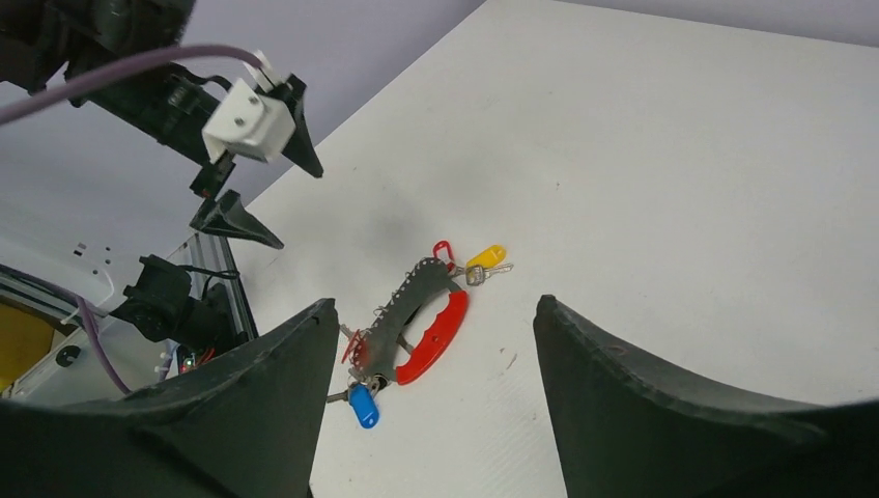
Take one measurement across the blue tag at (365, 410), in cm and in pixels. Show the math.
Real size ≈ 4.6 cm
Endpoints: (354, 387), (373, 425)
Apparent size = sqrt((373 - 354)^2 + (425 - 387)^2) = 42 px
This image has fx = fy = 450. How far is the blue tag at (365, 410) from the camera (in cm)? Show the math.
Distance from the camera = focal length * real size / apparent size = 450 * 4.6 / 42 = 49.3 cm
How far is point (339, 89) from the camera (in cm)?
86.5
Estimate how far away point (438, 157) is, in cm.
65.5
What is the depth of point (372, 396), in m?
0.469
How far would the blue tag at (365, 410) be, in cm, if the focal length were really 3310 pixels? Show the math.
Distance from the camera = focal length * real size / apparent size = 3310 * 4.6 / 42 = 362.5 cm
